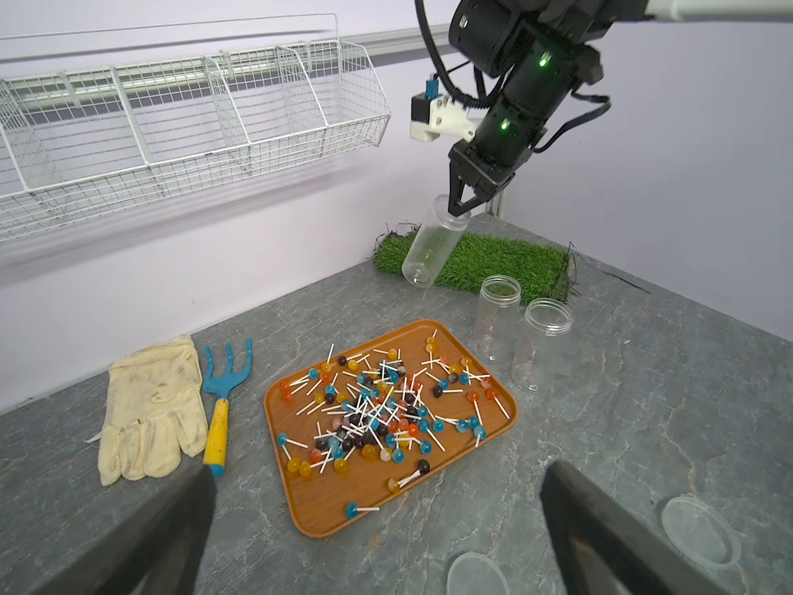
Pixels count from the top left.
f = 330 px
Q1. does the gripper need to shift right to line up with the brown tray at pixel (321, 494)
Return a boolean.
A1. False

Q2. Please estimate how far the jar at pixel (440, 232) lies ahead of the gripper tips along its pointing axis. Report lengths in m.
A2. Roughly 0.359 metres

Q3. Along the approach vector, what's the offset from the TCP to the brown tray (m)?
A3. Roughly 0.180 metres

